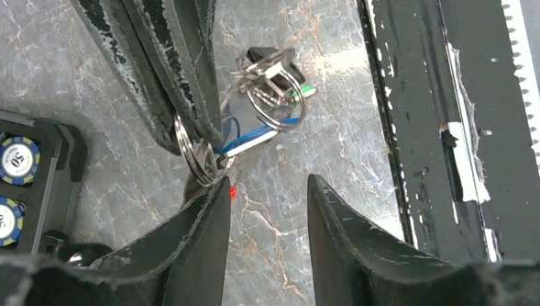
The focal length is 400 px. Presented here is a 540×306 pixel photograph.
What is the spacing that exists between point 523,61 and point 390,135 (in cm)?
12.9

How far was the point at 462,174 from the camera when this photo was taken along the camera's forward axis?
343 millimetres

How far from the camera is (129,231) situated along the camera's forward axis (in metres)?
0.375

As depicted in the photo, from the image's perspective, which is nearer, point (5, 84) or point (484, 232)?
point (484, 232)

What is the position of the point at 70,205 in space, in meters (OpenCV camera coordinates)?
(-0.179, 0.047, 0.357)

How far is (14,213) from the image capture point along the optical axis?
32.5 centimetres

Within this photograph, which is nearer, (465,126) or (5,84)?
(465,126)

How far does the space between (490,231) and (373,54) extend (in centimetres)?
18.3

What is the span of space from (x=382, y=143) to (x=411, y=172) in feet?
0.114

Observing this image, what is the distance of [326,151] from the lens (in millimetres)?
356

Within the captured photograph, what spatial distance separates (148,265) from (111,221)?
331 millimetres

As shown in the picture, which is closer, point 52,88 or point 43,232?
point 43,232

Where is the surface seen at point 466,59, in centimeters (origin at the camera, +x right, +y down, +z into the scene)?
(17.1, -8.1, 33.9)

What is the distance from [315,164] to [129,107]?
0.595 ft

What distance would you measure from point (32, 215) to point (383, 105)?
1.022ft

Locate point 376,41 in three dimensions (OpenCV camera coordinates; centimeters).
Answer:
(9.5, -9.9, 34.8)

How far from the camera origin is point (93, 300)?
0.043 meters

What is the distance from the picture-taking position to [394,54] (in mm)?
347

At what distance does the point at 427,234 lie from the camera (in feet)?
1.145

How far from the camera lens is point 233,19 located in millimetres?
360

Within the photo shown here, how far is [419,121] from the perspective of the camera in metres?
0.346
